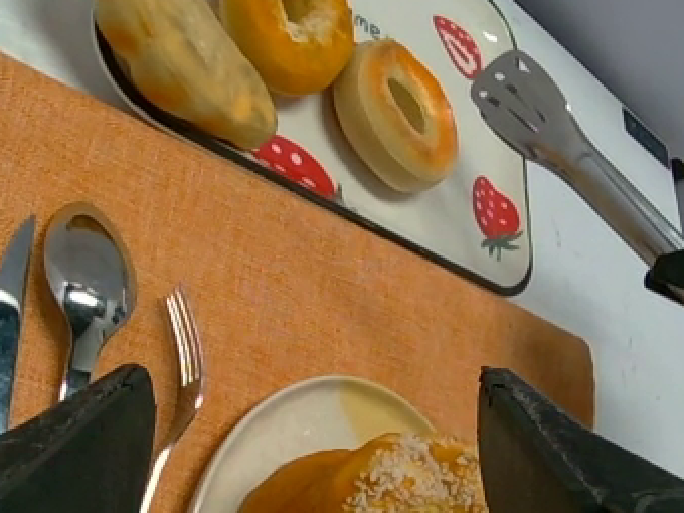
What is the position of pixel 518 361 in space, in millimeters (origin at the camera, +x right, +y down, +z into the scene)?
(117, 70, 522)

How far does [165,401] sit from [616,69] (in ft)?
2.178

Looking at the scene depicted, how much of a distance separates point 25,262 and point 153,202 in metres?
0.072

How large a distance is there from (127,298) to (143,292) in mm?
21

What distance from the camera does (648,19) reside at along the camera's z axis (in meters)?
0.770

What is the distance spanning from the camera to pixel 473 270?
54.8cm

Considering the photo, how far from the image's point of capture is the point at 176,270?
362mm

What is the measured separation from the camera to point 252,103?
0.392m

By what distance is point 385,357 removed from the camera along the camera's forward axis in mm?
443

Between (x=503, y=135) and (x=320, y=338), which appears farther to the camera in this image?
(x=503, y=135)

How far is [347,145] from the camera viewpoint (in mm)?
488

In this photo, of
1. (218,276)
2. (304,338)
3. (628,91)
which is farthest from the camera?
(628,91)

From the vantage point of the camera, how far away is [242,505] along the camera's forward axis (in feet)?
1.115

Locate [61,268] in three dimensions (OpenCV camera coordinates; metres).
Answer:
(-0.111, 0.005, 0.311)

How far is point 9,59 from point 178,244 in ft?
0.344

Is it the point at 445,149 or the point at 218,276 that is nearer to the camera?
the point at 218,276

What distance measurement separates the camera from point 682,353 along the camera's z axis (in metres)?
0.782

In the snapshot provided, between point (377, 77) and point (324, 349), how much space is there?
0.543 ft

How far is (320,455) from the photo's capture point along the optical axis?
35.3 centimetres

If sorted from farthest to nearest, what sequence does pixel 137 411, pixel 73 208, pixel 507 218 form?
pixel 507 218 > pixel 73 208 > pixel 137 411

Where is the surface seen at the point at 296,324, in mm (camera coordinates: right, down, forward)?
(-23, 35, 403)

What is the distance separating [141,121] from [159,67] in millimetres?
36

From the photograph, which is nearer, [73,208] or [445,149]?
[73,208]
